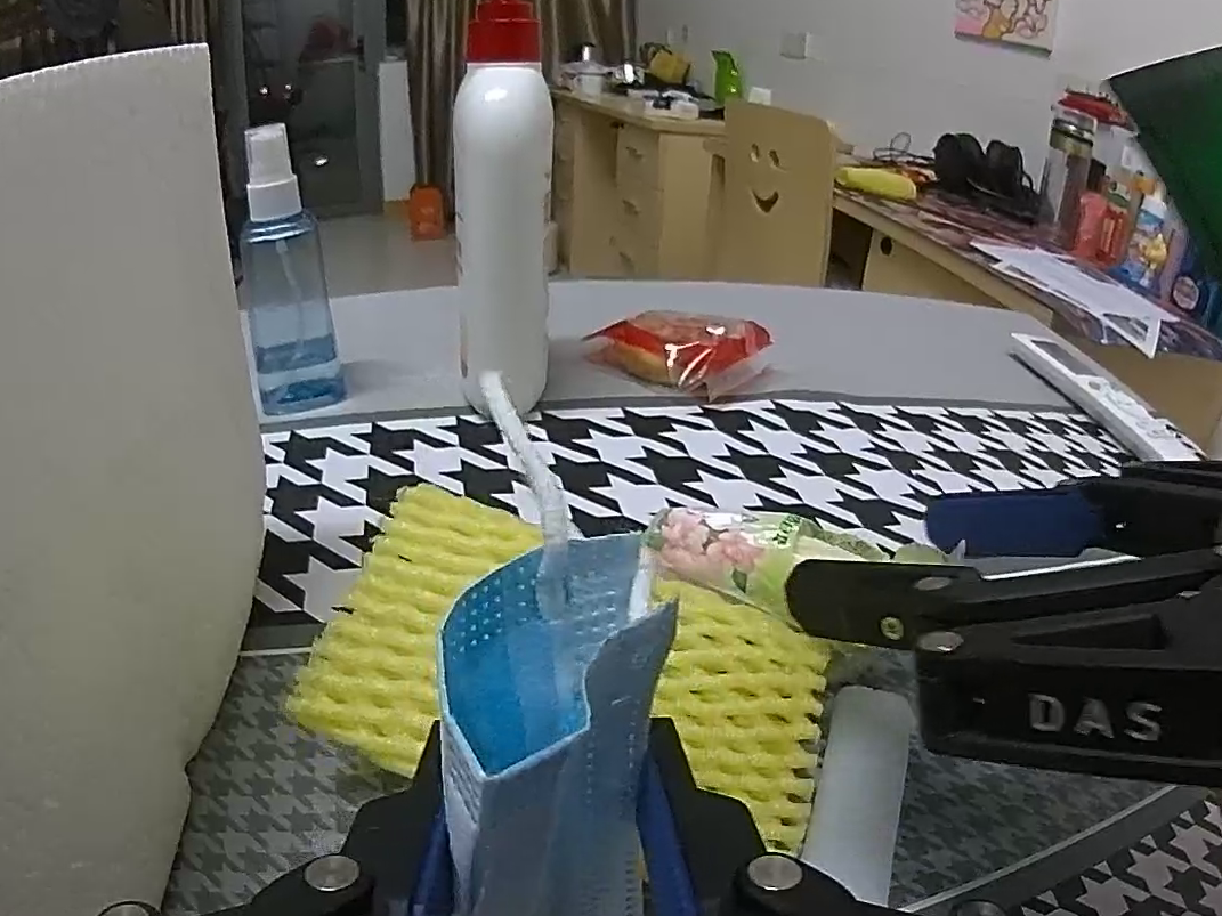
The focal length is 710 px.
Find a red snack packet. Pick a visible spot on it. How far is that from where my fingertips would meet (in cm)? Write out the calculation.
Where the fingertips would meet: pixel (549, 741), depth ≈ 13.1 cm
Red snack packet: pixel (682, 341), depth ≈ 30.7 cm
Forward = object depth - fingertip depth = 30.7 - 13.1 = 17.6 cm
Right of the fingertips ≈ 6.0 cm
Down from the fingertips ≈ -13.4 cm
Total distance = sqrt(forward^2 + right^2 + down^2) = sqrt(17.6^2 + 6.0^2 + (-13.4)^2) = 22.9 cm
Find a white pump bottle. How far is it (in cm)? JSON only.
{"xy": [506, 221], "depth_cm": 23.4}
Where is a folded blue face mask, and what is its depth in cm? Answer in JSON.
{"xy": [545, 769], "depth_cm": 8.4}
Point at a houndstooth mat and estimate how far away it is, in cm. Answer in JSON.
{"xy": [774, 461], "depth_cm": 27.3}
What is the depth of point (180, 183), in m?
0.119
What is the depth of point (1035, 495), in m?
0.156
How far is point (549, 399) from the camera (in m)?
0.302
